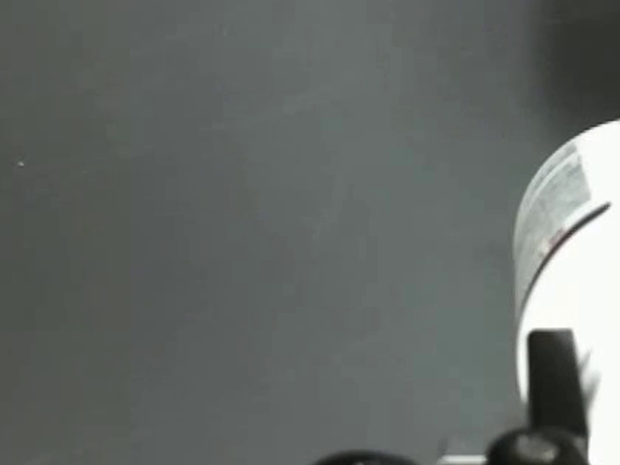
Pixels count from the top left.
- Say the depth of the point at (455,214).
- 12.6 inches
- Quick sanity check: the point at (520,101) more than 6.4 inches out from the camera? Write 1 for yes and 0 for no.
- 1
- Answer this for the image: the point at (603,287) closer to the camera than the point at (251,220)? Write 1 for yes and 0 for no.
- 1
